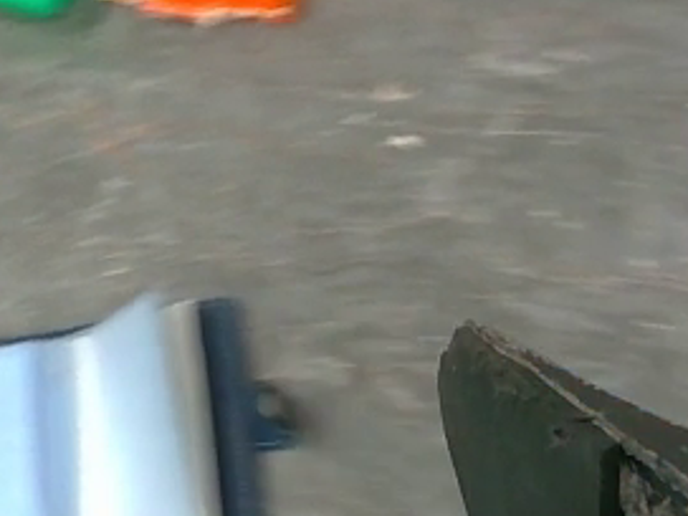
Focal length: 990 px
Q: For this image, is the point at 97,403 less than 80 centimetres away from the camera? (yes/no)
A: Yes
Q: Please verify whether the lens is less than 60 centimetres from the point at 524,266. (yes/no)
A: Yes
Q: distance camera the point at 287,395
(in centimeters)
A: Approximately 39.3 centimetres
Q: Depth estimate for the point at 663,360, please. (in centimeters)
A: Approximately 38.3 centimetres
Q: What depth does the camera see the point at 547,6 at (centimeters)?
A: Approximately 44.8 centimetres
